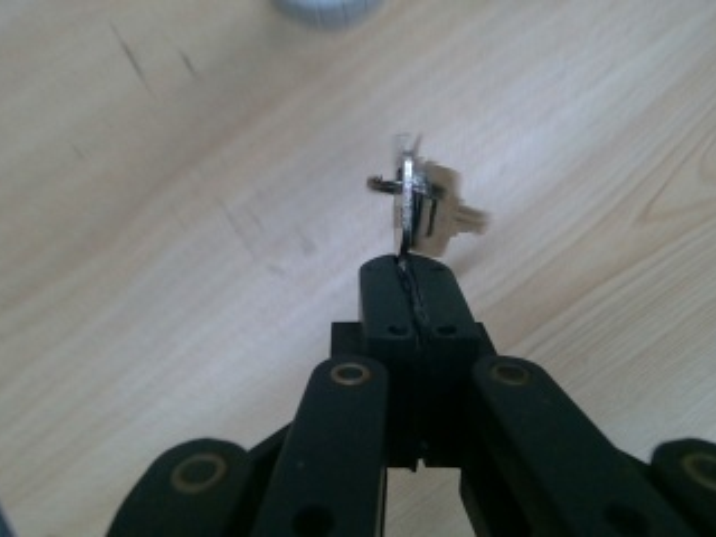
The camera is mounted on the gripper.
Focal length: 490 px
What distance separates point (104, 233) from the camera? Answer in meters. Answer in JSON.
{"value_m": 0.203}
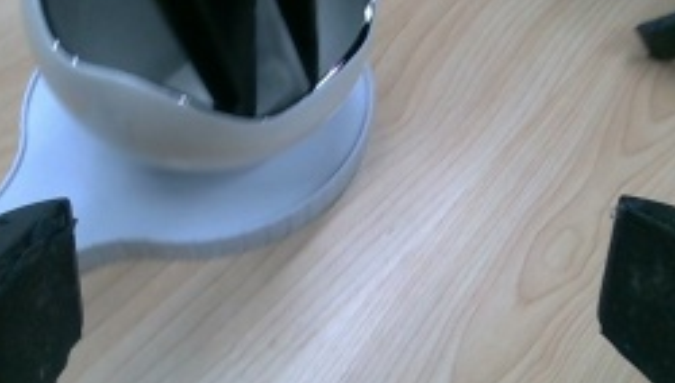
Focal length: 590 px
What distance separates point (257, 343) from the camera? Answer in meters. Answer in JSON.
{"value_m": 0.223}
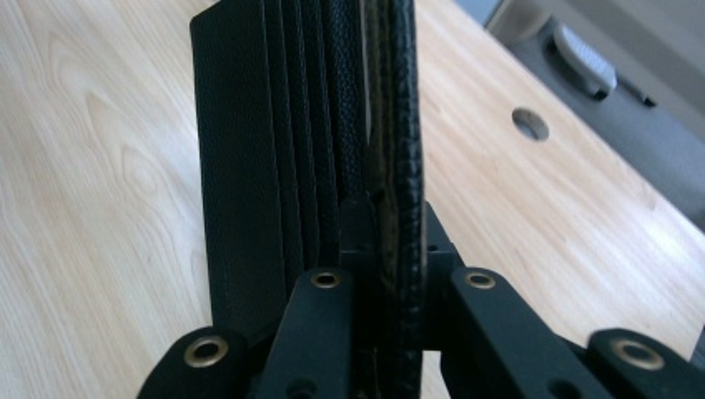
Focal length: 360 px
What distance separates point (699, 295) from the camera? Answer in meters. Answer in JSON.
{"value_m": 0.348}
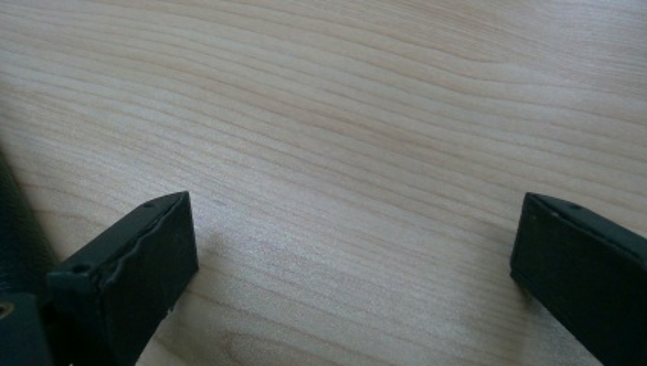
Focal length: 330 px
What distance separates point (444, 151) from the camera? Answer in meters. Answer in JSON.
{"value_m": 0.112}
